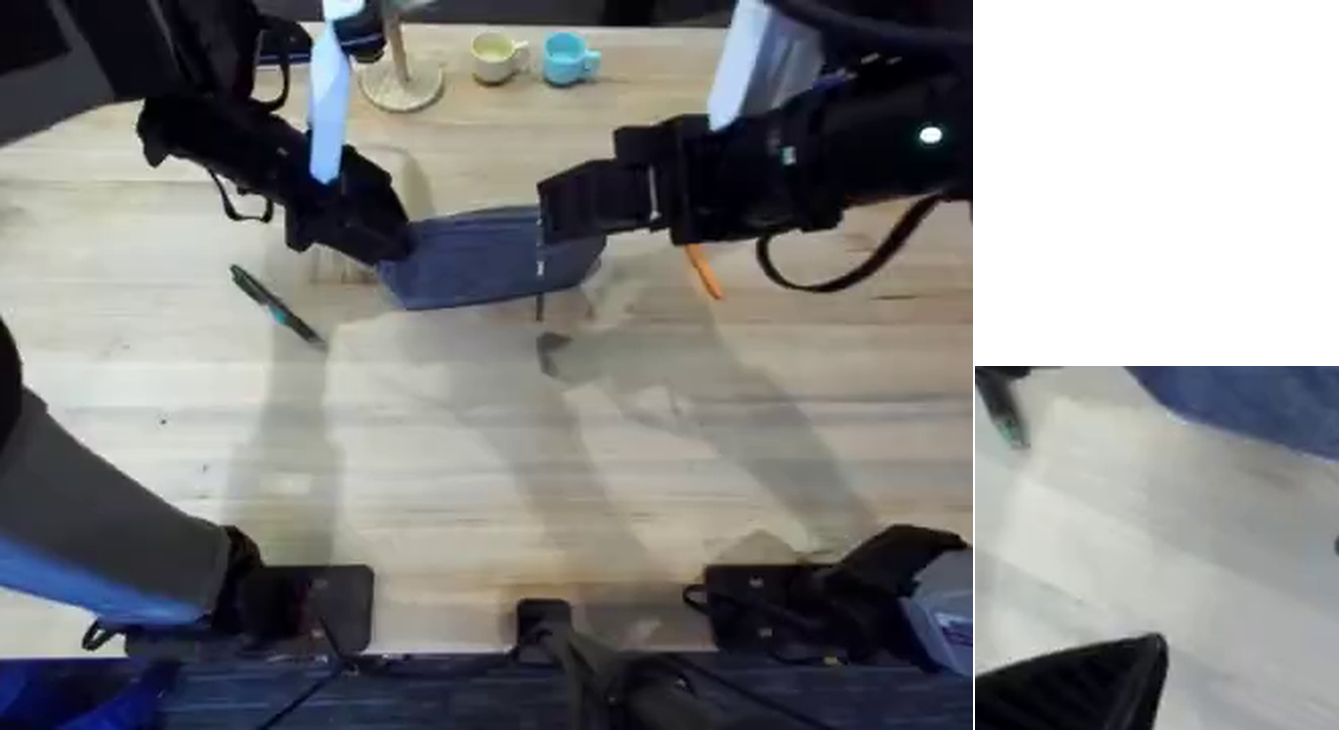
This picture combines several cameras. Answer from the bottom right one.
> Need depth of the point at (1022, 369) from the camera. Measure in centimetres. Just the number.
32.7
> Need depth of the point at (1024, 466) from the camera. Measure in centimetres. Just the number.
48.1
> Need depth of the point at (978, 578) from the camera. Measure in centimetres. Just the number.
49.8
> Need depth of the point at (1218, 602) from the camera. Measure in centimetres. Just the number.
42.3
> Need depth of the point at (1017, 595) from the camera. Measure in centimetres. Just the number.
48.5
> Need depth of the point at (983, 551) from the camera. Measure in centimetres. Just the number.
49.6
